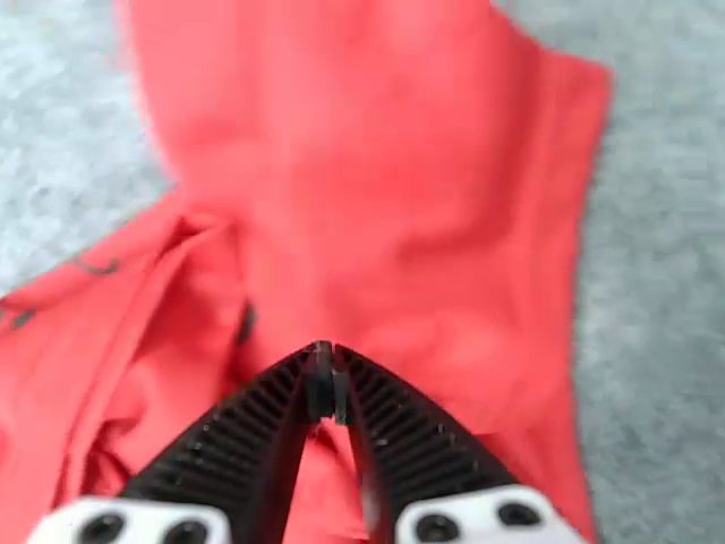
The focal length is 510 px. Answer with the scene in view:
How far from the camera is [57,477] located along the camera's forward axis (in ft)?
0.528

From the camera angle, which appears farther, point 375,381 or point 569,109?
point 569,109

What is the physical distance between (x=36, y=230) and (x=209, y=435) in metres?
0.102

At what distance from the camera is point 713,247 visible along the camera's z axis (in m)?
0.147

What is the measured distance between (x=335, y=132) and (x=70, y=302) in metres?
0.095

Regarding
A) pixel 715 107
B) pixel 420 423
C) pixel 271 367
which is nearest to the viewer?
pixel 420 423

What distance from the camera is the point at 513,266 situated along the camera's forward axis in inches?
5.87

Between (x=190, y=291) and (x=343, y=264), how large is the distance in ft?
0.153

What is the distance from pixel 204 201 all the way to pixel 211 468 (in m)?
0.086

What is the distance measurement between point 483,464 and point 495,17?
0.112m

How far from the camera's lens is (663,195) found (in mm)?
146

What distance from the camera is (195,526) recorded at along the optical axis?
0.236 feet

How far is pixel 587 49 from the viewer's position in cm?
13.9

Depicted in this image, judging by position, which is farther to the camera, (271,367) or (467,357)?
(467,357)

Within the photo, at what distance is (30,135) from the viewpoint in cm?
15.1

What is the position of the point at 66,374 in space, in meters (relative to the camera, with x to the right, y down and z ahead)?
(-0.085, 0.032, 0.156)

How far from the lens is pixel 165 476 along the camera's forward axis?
0.276 feet

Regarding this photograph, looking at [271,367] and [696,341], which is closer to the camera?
[271,367]

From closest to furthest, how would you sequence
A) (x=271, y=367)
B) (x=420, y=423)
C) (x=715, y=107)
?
(x=420, y=423) < (x=271, y=367) < (x=715, y=107)

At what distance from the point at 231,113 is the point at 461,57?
65 mm

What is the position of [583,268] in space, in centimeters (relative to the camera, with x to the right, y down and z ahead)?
(6.8, 0.0, 15.1)

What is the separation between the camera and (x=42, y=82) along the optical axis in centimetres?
14.8

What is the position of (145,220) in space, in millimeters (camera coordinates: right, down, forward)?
(-61, -14, 153)
